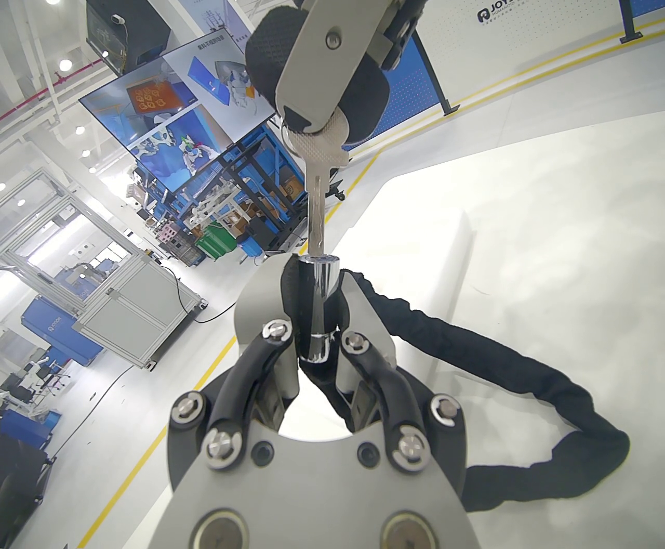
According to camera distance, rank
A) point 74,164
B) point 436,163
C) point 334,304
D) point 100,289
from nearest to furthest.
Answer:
point 334,304 < point 436,163 < point 100,289 < point 74,164

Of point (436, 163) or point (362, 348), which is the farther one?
point (436, 163)

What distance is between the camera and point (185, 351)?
2353 mm

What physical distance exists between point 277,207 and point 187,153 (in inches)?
45.49

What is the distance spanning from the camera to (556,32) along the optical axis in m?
1.61

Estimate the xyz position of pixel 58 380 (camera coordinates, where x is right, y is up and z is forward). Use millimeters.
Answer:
(-6765, -2652, 5959)

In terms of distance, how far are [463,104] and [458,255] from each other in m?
2.90

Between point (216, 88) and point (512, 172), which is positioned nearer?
point (512, 172)

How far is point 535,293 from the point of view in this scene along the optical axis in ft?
0.80

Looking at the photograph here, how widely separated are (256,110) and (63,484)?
3.99 m

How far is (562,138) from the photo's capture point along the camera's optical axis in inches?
14.24

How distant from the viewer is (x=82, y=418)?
118.88 inches

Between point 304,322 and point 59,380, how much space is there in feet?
30.99

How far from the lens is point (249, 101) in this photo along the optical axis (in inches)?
86.45

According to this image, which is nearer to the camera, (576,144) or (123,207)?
(576,144)

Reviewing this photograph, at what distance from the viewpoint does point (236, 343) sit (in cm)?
184.4

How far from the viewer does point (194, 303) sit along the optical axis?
2.80 m

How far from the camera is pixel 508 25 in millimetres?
1747

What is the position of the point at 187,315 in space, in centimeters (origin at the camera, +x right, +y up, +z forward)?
(-161.2, -46.2, 305.5)

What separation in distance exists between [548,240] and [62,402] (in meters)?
7.25

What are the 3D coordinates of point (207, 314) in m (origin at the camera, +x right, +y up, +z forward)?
(-1.212, -0.391, 2.707)

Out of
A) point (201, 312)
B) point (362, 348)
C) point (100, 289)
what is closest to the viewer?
point (362, 348)
